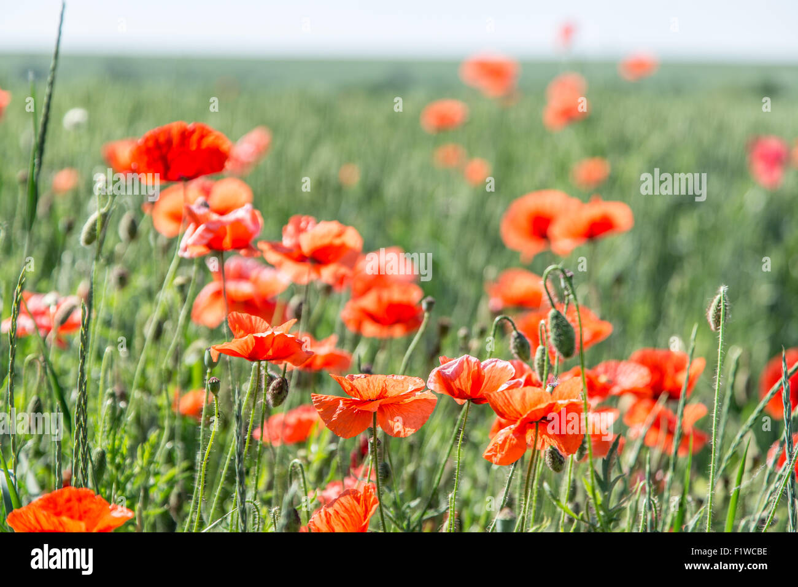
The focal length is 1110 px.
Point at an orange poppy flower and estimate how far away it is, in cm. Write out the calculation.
Location: (69, 513)
Edge pixels: (8, 514), (130, 511)
Span in the image = sqrt((130 - 8)**2 + (514 - 511)**2) = 122 px
Real span ~ 6.8 cm
Distance from the camera = focal length * real span / span in the image = 1110 * 6.8 / 122 = 61.9 cm
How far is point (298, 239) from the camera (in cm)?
90.6
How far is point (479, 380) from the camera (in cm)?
70.8
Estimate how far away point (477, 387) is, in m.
0.710
